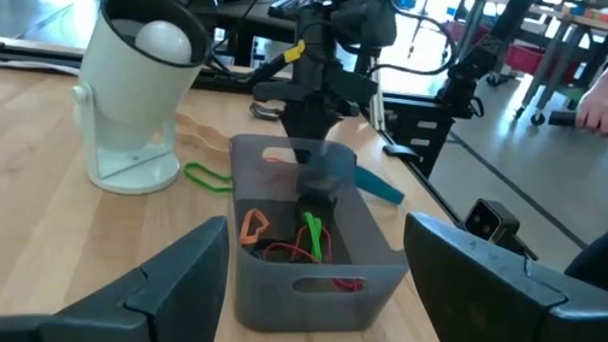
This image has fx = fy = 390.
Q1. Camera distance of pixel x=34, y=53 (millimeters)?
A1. Approx. 696 millimeters.

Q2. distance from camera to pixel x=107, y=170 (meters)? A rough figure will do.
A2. Approx. 0.43 meters.

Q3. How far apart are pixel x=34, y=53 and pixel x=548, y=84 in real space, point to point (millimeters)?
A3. Approx. 4494 millimeters.

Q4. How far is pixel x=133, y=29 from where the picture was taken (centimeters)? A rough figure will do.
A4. Approx. 39 centimeters.

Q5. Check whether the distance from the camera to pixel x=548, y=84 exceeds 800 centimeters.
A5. Nope.

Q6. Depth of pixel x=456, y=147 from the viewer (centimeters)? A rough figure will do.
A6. Approx. 327 centimeters.

